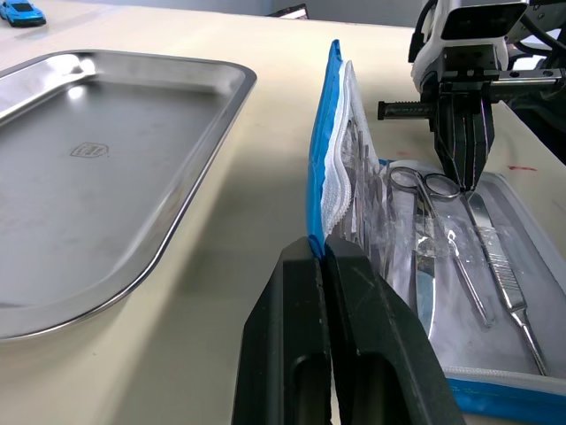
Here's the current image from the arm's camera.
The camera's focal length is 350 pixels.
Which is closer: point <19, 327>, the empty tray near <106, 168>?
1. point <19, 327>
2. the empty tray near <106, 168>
1
